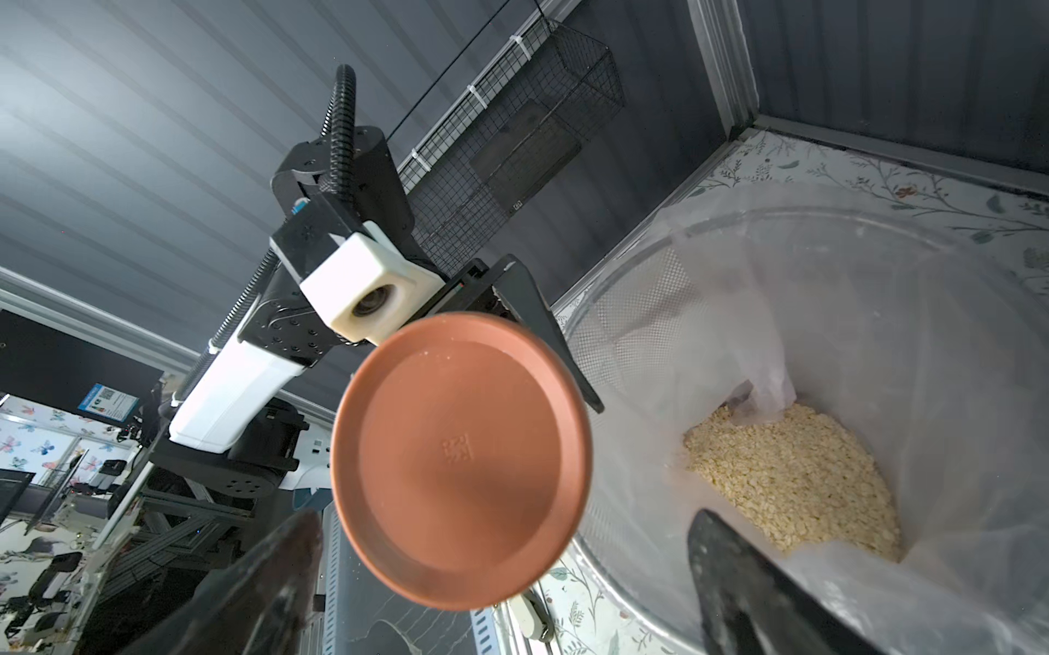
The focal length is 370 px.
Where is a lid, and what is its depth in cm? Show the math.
Location: (460, 438)
Endpoints: (330, 460), (591, 460)
Span in the image = 591 - 330 = 261 px
Actual span ≈ 7.1 cm
Depth = focal length * actual span / span in the image = 370 * 7.1 / 261 = 10.1 cm
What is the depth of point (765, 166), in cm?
61.6
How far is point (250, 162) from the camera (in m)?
0.52
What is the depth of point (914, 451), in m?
0.27
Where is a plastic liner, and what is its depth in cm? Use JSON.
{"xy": [777, 292], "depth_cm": 27.2}
